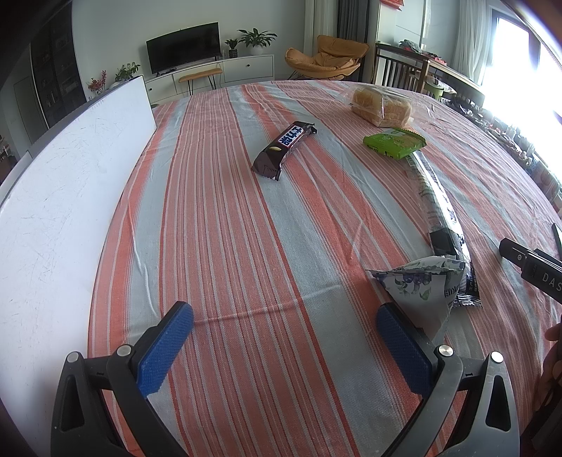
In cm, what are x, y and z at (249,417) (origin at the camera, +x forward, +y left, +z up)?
(8.0, 1.7, -8.6)

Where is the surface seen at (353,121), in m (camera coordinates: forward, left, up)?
(0.267, -0.100, 0.174)

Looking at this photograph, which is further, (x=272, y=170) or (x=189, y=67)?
(x=189, y=67)

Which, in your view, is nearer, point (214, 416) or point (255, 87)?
point (214, 416)

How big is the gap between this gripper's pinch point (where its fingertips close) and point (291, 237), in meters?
0.04

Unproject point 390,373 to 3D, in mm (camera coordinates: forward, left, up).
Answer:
(91, -57, -71)

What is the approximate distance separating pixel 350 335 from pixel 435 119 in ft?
1.65

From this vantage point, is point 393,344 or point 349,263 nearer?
point 393,344

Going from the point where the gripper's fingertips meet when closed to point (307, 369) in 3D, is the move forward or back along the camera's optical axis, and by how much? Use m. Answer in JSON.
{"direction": "back", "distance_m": 0.035}

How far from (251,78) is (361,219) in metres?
2.72

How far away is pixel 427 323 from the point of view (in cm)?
9.2

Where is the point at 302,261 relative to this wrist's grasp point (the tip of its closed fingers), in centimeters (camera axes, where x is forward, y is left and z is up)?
(0.3, -1.2, 2.3)

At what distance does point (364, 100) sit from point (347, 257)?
0.849 feet

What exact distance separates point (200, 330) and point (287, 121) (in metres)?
0.27

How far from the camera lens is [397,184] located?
0.600ft

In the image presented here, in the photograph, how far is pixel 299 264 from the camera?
132 mm

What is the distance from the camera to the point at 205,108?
12.17 inches

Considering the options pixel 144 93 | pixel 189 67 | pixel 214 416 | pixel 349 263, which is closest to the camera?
pixel 214 416

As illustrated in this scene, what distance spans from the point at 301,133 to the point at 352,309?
175mm

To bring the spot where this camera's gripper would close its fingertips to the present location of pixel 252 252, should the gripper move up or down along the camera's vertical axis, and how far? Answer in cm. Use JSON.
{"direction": "up", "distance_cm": 2.8}

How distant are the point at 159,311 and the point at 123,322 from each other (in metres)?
0.03

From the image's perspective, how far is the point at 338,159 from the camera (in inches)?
7.95

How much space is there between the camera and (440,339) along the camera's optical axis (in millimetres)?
94

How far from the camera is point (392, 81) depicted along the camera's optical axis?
154.2 cm

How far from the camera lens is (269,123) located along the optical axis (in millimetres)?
253

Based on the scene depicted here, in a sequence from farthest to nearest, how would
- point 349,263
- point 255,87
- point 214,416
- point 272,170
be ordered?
point 255,87 → point 272,170 → point 349,263 → point 214,416

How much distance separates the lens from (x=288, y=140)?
0.19 metres
